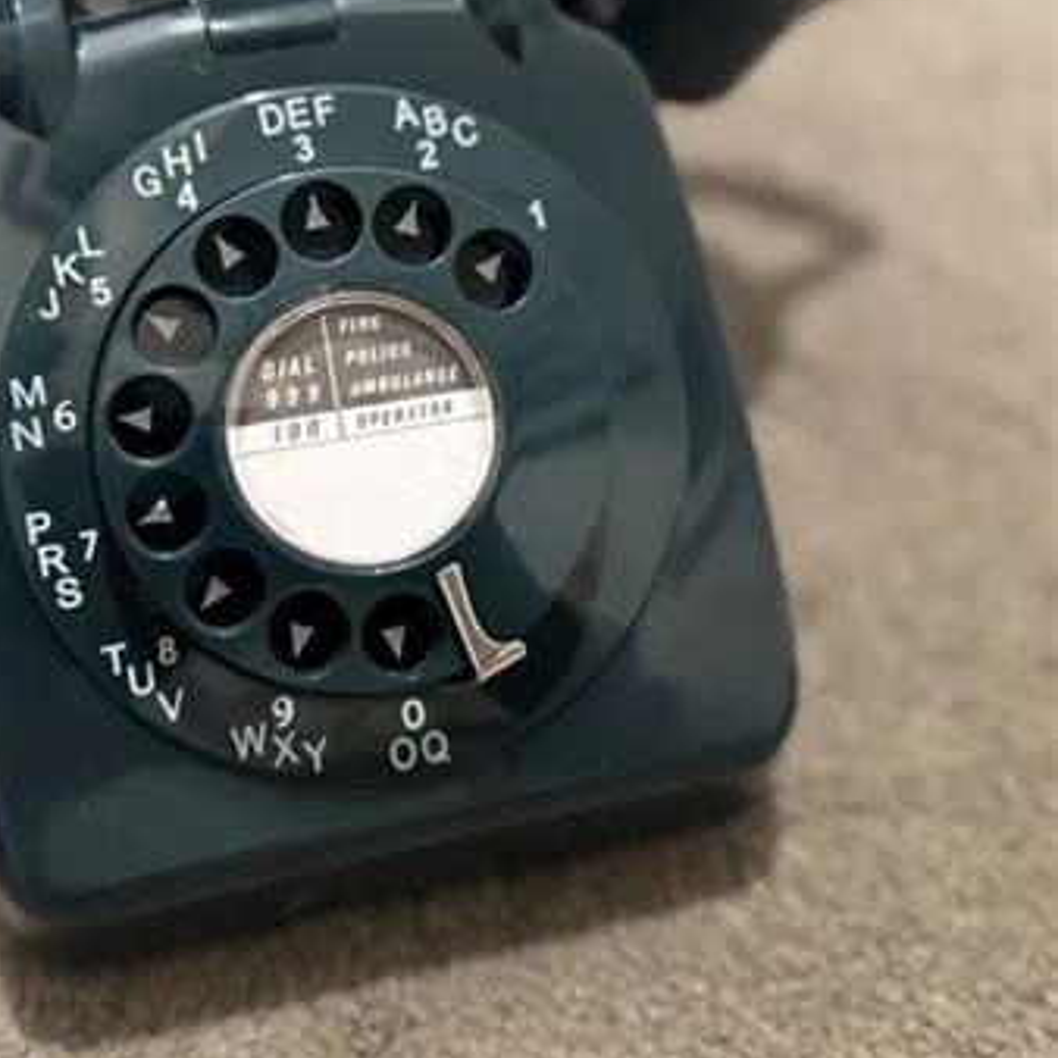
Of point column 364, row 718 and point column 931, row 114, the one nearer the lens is point column 364, row 718.
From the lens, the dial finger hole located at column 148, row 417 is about 0.56 m away.
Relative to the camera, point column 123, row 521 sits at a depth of 0.55 m.
